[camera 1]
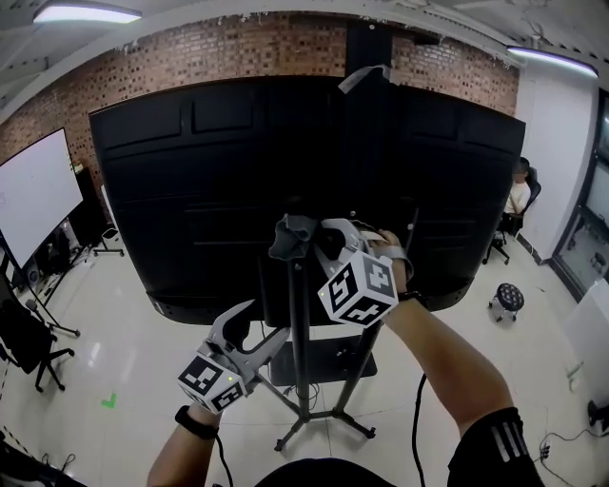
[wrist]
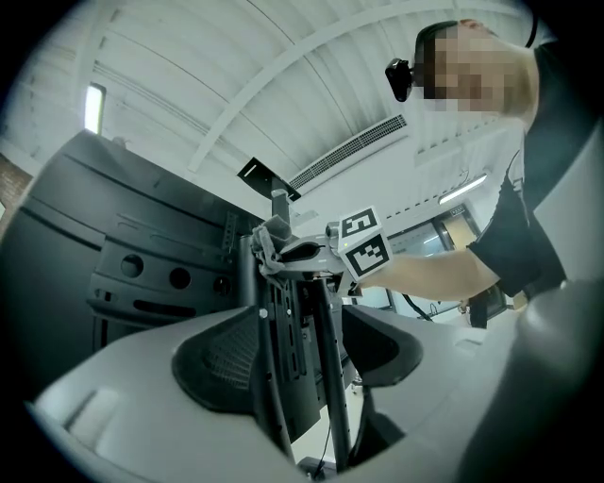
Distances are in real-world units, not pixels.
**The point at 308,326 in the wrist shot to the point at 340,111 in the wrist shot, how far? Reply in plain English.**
Straight-line distance, the point at 308,326 in the wrist shot to the point at 340,111 in the wrist shot: 171.6 cm.

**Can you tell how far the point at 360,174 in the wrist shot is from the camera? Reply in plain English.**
Relative to the camera, the point at 360,174 in the wrist shot sits at a depth of 149.0 cm.

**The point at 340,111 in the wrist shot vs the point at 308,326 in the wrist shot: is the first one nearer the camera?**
no

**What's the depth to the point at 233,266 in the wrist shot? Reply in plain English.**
The depth of the point at 233,266 in the wrist shot is 24.0 cm.

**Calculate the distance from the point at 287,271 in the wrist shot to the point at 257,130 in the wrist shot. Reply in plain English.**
In the real scene, the point at 287,271 in the wrist shot and the point at 257,130 in the wrist shot are separated by 155.3 cm, point to point.

